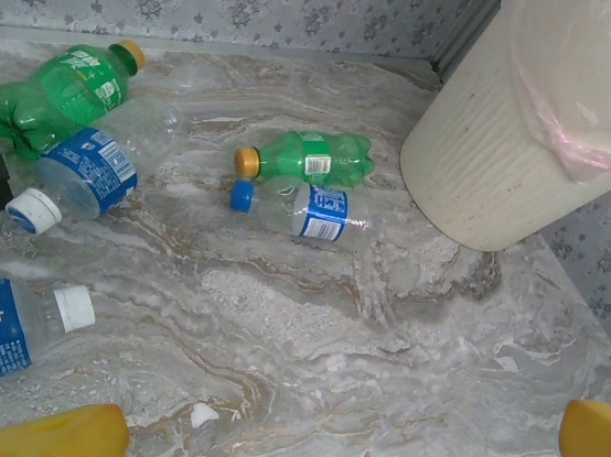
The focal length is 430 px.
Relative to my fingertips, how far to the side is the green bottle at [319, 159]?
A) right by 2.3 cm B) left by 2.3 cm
B) left by 2.3 cm
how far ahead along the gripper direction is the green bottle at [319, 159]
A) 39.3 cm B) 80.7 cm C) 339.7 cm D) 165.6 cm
A) 39.3 cm
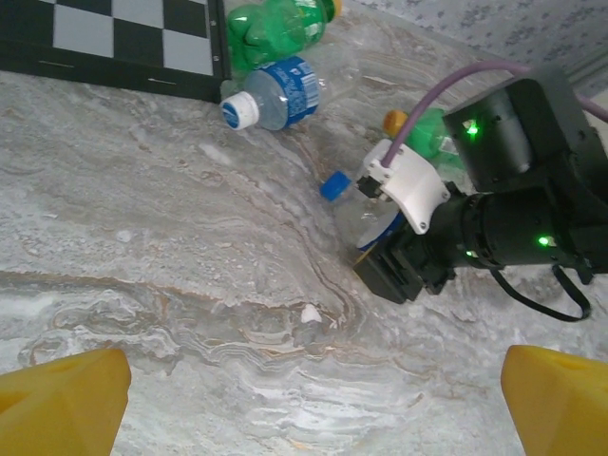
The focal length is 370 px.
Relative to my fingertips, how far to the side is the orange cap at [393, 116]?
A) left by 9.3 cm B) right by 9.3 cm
B) right by 9.3 cm
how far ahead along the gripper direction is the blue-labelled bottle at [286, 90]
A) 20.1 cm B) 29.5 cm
B) 29.5 cm
